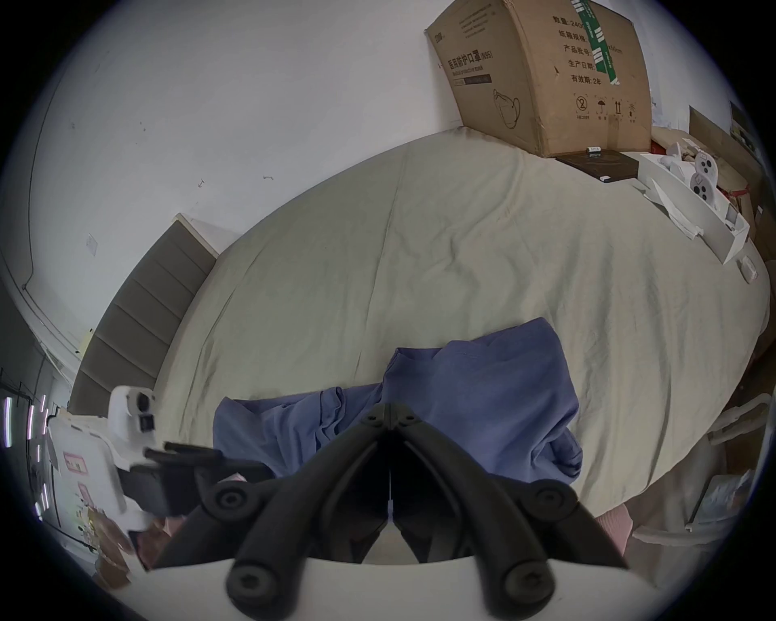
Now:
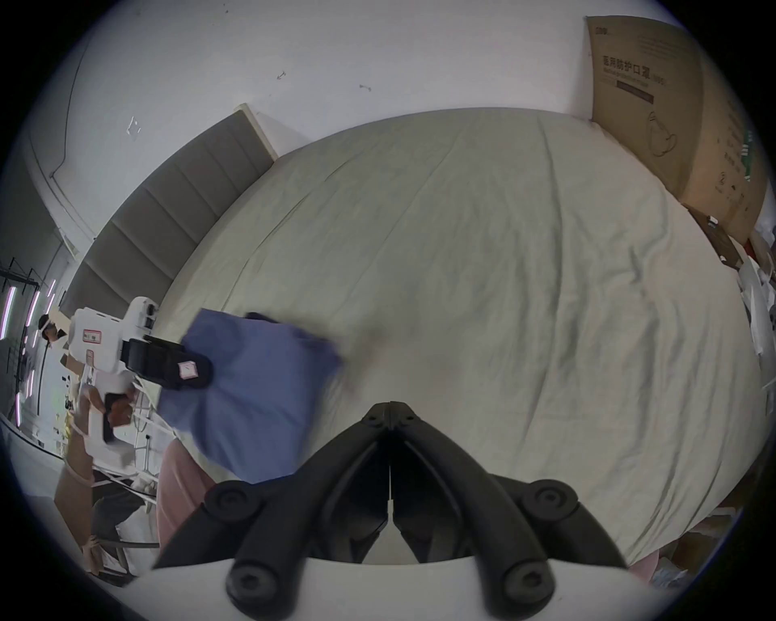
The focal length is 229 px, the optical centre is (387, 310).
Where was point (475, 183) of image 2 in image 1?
[331, 244]
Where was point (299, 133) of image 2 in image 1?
[230, 229]
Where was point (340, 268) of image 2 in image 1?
[250, 339]
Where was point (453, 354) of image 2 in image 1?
[302, 373]
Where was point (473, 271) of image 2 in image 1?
[316, 315]
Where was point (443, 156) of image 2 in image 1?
[318, 227]
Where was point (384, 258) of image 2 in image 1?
[272, 325]
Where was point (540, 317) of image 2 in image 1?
[355, 330]
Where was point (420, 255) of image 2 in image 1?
[290, 315]
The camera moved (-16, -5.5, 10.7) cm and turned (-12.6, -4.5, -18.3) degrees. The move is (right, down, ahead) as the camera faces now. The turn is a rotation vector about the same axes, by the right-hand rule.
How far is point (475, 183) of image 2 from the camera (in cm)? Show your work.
Same point in image 1: (331, 244)
Lens distortion: too large to triangulate
Depth by eye: about 31.8 cm
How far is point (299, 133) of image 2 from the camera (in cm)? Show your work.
Same point in image 1: (230, 229)
Lens distortion: too large to triangulate
Depth by eye: about 84.3 cm
